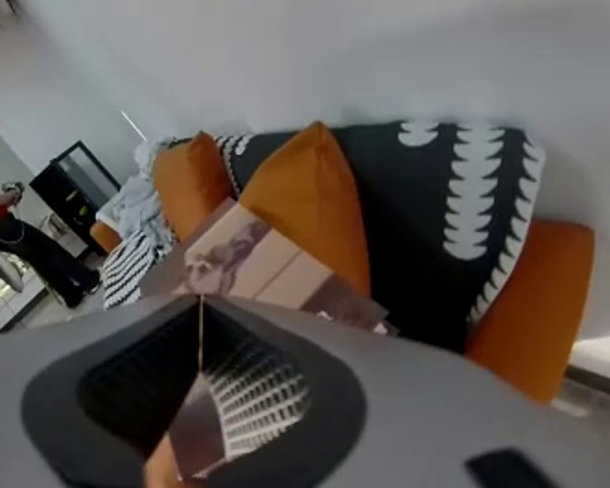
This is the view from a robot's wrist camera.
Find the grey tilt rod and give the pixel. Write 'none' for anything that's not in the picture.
none
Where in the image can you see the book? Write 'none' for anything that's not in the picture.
(264, 255)
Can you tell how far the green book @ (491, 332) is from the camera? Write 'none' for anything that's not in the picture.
none
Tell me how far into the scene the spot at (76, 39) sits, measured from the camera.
about 852 mm
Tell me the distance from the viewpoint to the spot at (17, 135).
about 1594 mm
